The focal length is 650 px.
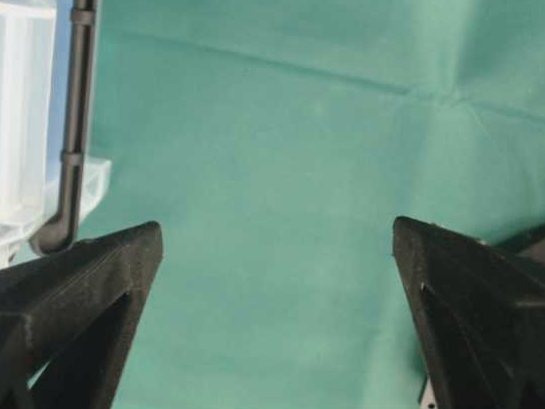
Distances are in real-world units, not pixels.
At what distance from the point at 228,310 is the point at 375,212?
113mm

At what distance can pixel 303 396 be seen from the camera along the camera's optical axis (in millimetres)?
435

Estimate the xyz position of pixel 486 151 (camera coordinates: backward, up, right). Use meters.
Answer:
(-0.377, 0.031, 0.124)

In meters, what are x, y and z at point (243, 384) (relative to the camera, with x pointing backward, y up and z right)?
(-0.434, -0.120, -0.019)

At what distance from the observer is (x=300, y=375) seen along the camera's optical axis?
43.0 centimetres

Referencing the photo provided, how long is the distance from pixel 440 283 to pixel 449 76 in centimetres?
26.0

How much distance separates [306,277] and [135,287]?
268 millimetres

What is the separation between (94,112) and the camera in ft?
1.248

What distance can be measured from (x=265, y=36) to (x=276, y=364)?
20.9cm

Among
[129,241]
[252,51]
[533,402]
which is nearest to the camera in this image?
[533,402]

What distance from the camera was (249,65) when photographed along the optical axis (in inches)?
14.50

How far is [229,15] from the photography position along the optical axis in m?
0.360

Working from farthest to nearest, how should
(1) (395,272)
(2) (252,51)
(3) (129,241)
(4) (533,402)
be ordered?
1. (1) (395,272)
2. (2) (252,51)
3. (3) (129,241)
4. (4) (533,402)

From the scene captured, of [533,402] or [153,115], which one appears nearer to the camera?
[533,402]

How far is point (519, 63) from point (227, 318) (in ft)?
0.762

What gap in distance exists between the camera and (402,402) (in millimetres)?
432

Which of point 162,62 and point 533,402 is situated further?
point 162,62

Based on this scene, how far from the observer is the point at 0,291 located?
0.339 feet

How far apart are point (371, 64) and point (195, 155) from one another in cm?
11.4

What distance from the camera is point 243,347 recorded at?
425 millimetres

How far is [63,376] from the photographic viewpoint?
122mm

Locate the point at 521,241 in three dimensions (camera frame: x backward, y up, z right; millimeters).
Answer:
(-393, -22, 151)

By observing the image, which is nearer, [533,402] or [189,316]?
[533,402]
